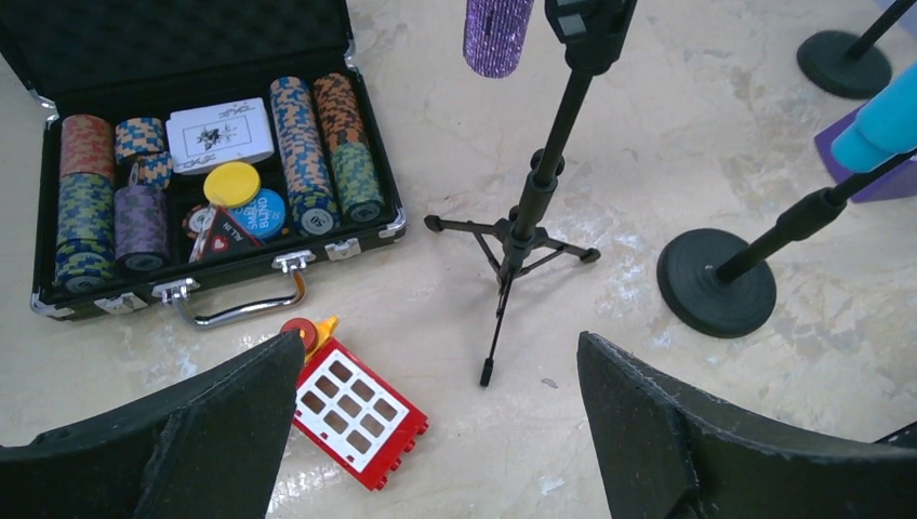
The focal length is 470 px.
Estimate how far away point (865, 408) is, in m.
0.403
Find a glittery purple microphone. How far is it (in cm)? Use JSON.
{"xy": [488, 27], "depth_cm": 26.7}
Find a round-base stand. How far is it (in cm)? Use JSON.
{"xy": [723, 308], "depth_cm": 42.0}
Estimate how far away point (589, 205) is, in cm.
47.4
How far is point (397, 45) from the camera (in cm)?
55.5
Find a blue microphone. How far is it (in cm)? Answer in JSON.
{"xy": [880, 135], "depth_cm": 22.9}
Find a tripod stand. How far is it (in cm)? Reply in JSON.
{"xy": [590, 22], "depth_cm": 18.0}
